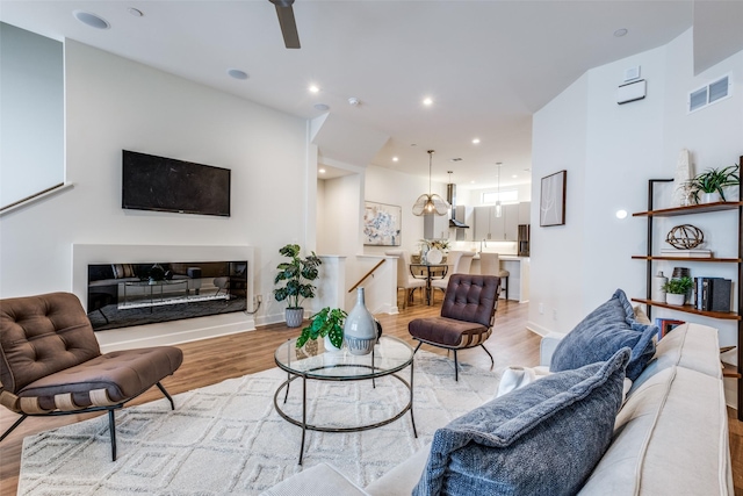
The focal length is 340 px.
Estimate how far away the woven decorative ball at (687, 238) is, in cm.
283.2
